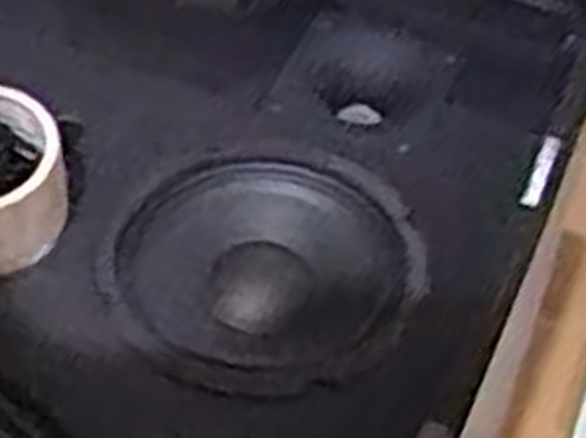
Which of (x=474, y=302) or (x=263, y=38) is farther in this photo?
(x=263, y=38)

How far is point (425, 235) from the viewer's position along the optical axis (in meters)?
0.706

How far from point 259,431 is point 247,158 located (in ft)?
0.569

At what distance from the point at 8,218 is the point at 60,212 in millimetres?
32

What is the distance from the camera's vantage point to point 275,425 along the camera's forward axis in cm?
62.5

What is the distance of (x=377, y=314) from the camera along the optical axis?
2.208 feet

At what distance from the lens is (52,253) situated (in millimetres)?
682

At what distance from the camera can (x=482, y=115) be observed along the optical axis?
772 millimetres

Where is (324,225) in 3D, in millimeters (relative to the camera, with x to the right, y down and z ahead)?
(16, 4, 715)

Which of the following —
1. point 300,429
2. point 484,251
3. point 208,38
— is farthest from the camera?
point 208,38

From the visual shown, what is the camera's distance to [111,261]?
0.688 metres

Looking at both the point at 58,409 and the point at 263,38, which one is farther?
the point at 263,38

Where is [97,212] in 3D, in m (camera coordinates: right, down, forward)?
(-0.100, -0.004, 0.700)

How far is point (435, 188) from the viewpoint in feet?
2.382

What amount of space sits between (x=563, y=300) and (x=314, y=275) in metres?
0.651

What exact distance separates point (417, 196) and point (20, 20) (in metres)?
0.270

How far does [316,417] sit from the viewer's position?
62.8 centimetres

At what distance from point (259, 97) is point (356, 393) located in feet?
0.670

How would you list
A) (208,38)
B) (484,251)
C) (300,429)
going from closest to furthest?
(300,429) < (484,251) < (208,38)

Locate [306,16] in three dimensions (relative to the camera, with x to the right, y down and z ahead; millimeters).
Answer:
(8, -120, 829)

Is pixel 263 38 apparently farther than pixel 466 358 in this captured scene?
Yes

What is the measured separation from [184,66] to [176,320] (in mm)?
183

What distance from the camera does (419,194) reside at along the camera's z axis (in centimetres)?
72.5
